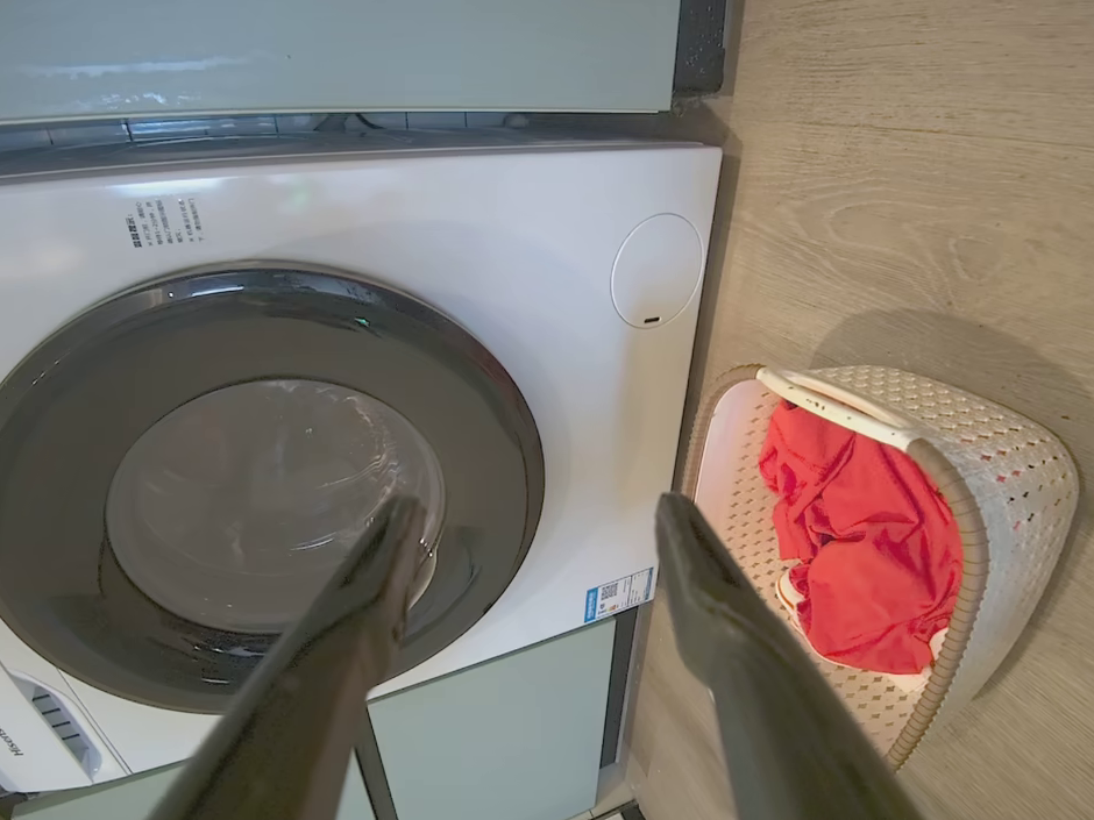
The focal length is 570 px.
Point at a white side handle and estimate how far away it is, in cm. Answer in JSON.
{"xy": [796, 387], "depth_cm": 35.4}
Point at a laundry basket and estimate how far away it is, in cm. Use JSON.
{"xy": [997, 463], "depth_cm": 30.8}
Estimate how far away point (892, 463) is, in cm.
40.8
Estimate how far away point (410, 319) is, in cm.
46.1
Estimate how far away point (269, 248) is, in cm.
43.6
